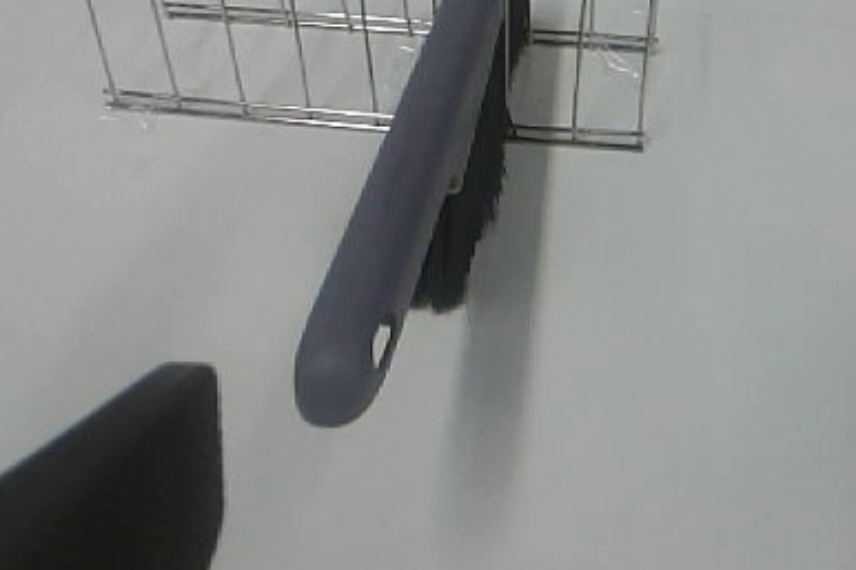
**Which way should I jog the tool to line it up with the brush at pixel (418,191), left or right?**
The answer is left.

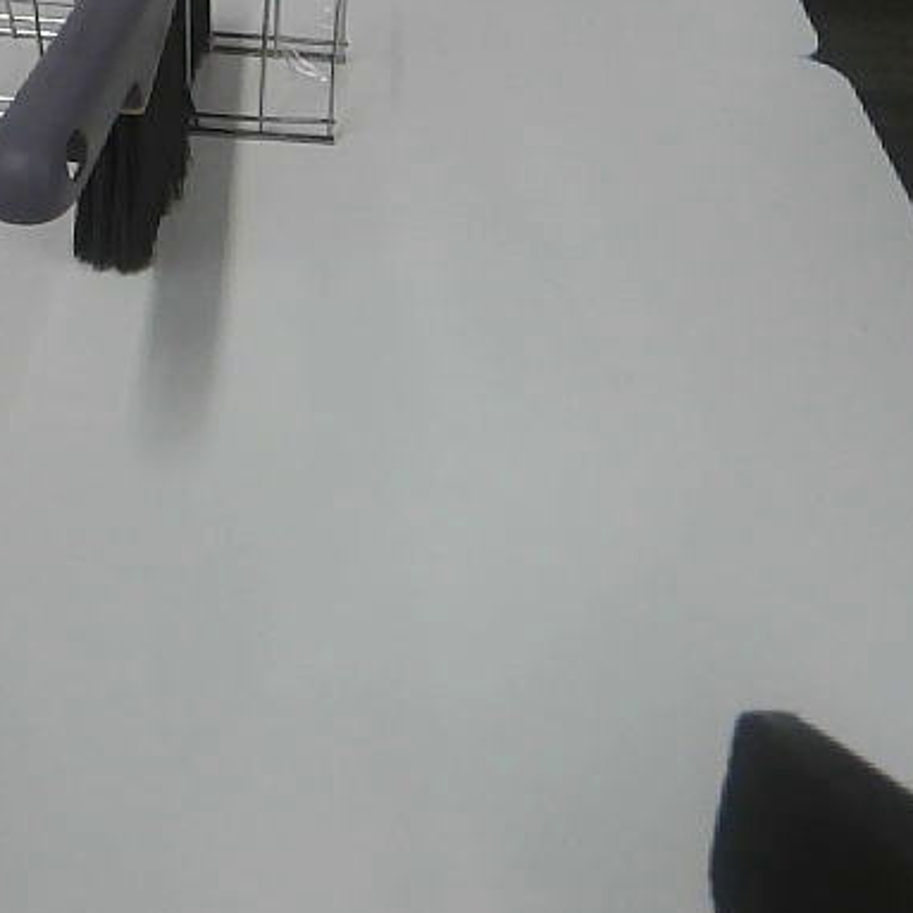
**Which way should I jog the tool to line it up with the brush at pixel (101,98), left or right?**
The answer is left.

